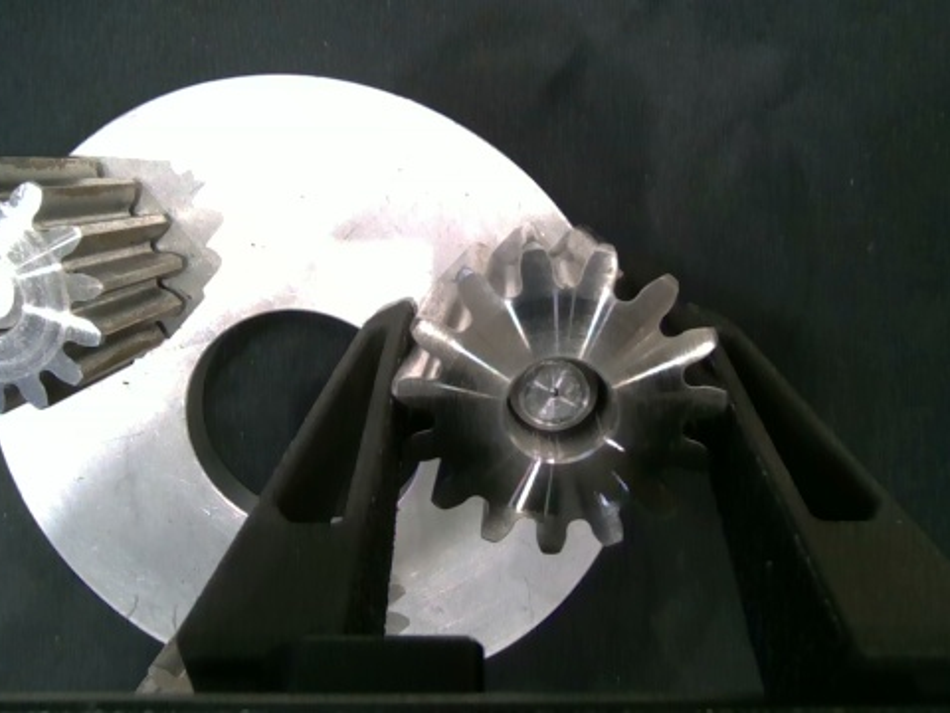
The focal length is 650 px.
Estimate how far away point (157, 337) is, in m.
0.12
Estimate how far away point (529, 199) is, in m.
0.12
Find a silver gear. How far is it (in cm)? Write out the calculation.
Position in the image: (545, 367)
Opposite edges: (439, 504), (667, 276)
Size in pixels = √((667 - 439)² + (504 - 276)²) = 322 px
Actual size ≈ 4.9 cm
Depth = focal length · actual size / size in pixels = 650 · 4.9 / 322 = 9.9 cm
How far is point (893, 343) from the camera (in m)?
0.13
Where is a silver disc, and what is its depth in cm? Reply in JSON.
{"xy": [355, 189], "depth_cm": 12.0}
